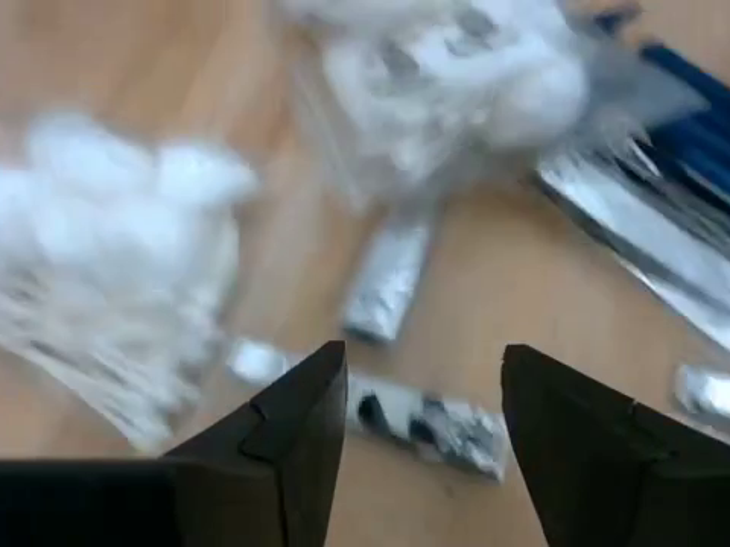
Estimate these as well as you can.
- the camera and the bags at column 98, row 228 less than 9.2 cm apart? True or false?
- false
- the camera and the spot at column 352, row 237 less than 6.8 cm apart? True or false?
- false
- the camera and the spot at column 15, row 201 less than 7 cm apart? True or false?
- false
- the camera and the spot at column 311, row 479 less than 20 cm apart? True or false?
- true
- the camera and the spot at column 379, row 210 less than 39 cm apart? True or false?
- true
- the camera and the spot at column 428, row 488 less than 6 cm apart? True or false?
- false
